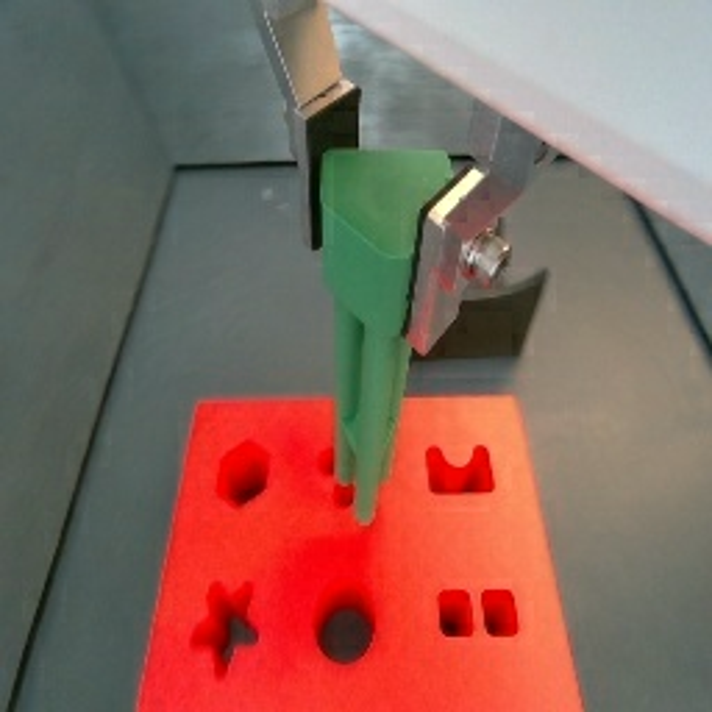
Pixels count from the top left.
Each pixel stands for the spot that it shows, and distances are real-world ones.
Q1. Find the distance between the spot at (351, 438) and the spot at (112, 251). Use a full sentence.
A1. The vector from the spot at (351, 438) to the spot at (112, 251) has a length of 0.337m.

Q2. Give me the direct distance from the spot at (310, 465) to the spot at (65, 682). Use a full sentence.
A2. The actual distance between the spot at (310, 465) and the spot at (65, 682) is close to 0.184m.

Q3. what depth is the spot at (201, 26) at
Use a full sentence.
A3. As far as I can tell, the spot at (201, 26) is 0.471m from the camera.

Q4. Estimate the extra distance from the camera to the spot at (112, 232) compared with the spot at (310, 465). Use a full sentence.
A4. The spot at (112, 232) sits deeper in the scene than the spot at (310, 465), by 0.136m.

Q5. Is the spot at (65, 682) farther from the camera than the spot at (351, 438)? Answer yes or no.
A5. yes

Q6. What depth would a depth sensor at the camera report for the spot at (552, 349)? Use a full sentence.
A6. From where the picture was taken, the spot at (552, 349) is about 0.391m away.

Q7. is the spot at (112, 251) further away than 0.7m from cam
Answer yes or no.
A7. no

